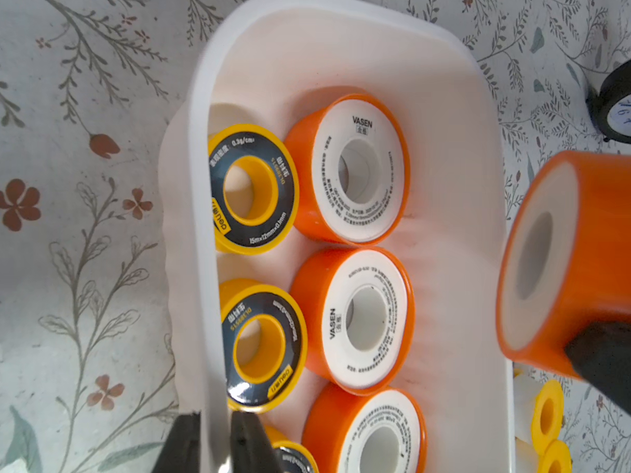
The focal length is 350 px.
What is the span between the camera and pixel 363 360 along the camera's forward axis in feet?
0.592

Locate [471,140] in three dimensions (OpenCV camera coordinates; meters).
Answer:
(0.070, -0.043, 0.190)

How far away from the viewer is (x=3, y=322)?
0.100 m

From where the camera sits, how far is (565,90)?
0.398 meters

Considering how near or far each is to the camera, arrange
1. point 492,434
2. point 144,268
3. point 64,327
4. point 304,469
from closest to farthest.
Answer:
point 64,327 < point 144,268 < point 304,469 < point 492,434

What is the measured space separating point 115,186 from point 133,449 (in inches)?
4.05

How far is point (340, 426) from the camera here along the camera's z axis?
0.176 m

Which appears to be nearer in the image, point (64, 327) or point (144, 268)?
point (64, 327)

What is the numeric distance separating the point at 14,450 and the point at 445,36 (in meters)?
0.228

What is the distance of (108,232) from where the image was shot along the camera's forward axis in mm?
124

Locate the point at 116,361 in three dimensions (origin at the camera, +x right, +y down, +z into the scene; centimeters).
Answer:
(-8.0, 4.8, 12.6)

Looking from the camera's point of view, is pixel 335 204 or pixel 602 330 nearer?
pixel 602 330

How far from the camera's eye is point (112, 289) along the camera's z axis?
0.125 m

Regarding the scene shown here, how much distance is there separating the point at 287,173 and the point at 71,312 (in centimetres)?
10.3

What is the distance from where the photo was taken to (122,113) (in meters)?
0.127

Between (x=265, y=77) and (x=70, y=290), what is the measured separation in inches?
4.68

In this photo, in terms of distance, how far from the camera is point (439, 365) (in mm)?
213
